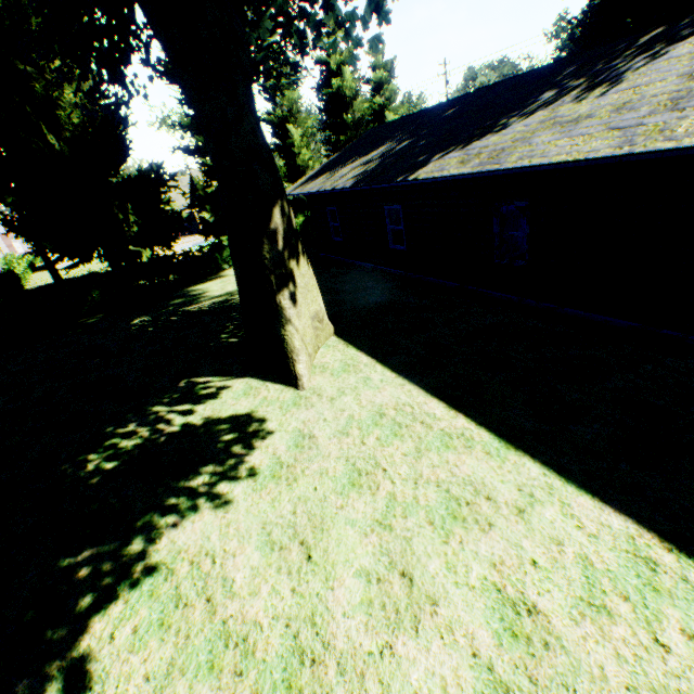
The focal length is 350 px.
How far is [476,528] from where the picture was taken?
14.2 feet

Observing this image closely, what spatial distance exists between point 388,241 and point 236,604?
12472mm

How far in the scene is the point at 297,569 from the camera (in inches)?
170

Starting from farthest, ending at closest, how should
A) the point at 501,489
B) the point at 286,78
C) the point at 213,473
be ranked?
1. the point at 286,78
2. the point at 213,473
3. the point at 501,489

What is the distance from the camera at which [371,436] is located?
242 inches

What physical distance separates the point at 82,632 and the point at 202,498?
1.95 m

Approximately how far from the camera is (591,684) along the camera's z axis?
296 cm

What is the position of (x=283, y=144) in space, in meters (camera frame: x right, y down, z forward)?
(-4.59, -14.63, 25.11)

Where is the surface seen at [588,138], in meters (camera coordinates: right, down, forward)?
(4.36, -3.77, 6.27)

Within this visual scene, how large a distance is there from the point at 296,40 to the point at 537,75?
798 cm

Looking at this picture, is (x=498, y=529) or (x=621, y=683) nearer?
(x=621, y=683)

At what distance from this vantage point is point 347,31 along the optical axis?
473 inches

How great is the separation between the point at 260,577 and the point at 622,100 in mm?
10246

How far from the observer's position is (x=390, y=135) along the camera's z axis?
1559 cm

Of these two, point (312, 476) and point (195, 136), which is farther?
point (195, 136)

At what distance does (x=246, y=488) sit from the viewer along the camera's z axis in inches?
222

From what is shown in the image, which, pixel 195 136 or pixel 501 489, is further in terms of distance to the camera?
pixel 195 136

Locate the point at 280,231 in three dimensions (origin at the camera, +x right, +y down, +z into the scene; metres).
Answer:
(-1.54, -2.66, 7.99)

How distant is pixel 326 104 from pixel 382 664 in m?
32.2

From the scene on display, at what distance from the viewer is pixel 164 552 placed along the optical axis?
4.90m

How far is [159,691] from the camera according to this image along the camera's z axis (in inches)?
138

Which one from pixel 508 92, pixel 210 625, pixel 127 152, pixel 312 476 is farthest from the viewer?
pixel 127 152

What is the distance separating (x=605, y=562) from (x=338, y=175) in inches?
588
